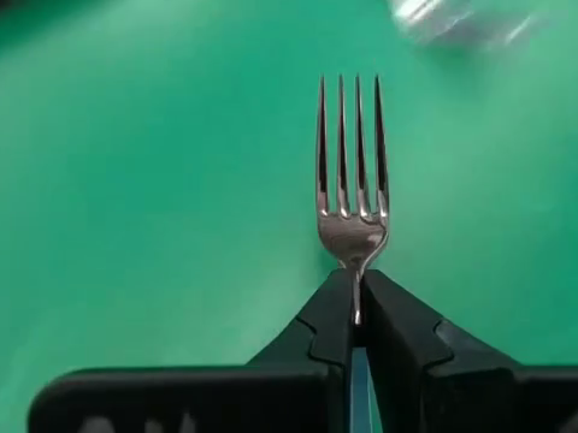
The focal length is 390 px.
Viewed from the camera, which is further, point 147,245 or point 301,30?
point 301,30

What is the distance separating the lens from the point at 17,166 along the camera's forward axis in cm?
15.3

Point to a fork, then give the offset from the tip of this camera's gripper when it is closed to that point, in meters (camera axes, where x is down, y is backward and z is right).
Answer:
(353, 237), offset (-0.014, -0.007, 0.000)

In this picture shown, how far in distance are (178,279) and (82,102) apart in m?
0.09

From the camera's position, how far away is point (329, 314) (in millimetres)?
76

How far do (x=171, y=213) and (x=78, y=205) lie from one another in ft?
0.11

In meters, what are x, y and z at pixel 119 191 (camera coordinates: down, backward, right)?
(-0.009, -0.149, -0.062)

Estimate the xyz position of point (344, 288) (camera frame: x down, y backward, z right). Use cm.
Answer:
(1.7, -9.1, 1.3)

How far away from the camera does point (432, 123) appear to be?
0.17m

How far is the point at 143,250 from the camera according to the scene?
0.454 ft

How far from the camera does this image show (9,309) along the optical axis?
12.9cm

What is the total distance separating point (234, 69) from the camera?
0.18 meters

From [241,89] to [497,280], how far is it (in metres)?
0.13

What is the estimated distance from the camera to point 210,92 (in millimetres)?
171

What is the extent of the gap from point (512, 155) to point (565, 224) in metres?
0.04

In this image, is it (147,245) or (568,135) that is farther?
(568,135)

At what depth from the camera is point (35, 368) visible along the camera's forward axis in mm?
121
